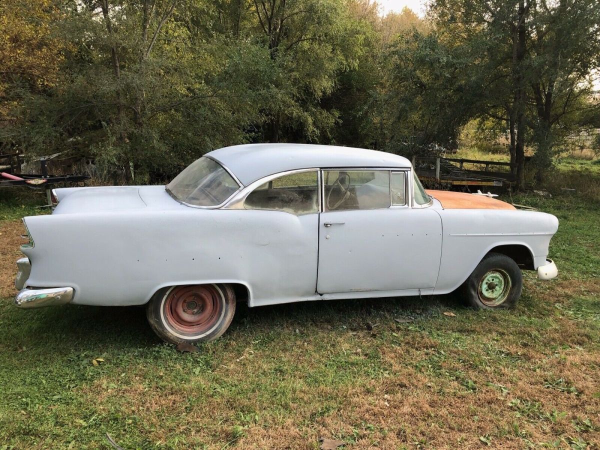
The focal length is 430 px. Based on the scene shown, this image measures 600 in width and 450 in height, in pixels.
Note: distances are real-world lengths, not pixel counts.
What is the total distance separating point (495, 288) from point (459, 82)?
855 centimetres

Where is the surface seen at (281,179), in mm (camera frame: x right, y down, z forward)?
(-161, -399, 3795)

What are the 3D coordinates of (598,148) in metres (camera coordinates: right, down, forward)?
(8.33, -2.13, 12.00)

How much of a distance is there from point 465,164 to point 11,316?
57.2 ft

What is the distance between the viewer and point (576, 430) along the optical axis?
9.15 ft

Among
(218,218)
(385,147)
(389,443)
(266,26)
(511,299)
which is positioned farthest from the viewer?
(266,26)

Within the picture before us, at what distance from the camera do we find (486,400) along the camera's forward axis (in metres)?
3.06

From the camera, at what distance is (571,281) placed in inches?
221

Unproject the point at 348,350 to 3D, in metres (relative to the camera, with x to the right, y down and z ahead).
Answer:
(0.41, 1.07, 3.67)

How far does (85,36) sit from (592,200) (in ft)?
44.1

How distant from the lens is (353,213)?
3.93 meters

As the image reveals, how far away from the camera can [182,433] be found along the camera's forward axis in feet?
8.61

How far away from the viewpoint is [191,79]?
10.9 meters

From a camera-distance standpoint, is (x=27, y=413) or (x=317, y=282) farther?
(x=317, y=282)

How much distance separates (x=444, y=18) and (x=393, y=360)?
12.3 metres

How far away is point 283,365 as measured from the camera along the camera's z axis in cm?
338

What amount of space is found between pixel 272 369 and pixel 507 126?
12.6 metres

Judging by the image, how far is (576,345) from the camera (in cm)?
394

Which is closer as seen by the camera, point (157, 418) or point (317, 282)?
point (157, 418)

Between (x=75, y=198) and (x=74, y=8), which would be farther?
(x=74, y=8)

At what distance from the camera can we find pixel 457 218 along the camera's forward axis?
4.24 m

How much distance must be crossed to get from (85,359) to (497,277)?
4036 millimetres

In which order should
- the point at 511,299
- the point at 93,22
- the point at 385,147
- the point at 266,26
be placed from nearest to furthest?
the point at 511,299 → the point at 93,22 → the point at 385,147 → the point at 266,26
